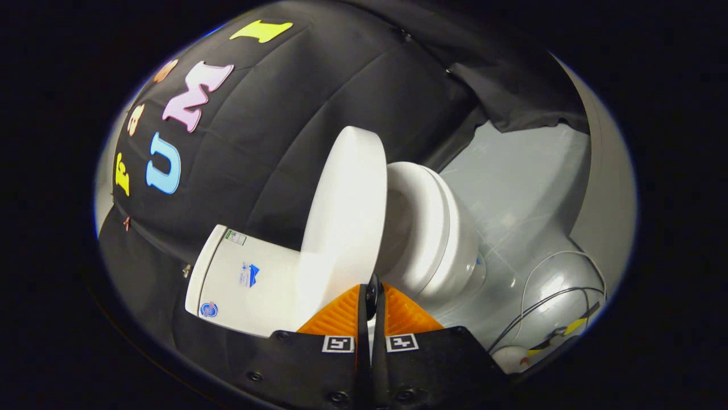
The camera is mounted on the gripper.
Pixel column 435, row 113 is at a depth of 638 millimeters.
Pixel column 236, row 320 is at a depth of 271 millimeters.
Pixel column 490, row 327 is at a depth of 337 millimeters.
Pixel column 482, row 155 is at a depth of 667 millimeters.
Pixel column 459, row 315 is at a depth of 434 millimeters.
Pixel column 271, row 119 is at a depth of 521 millimeters.
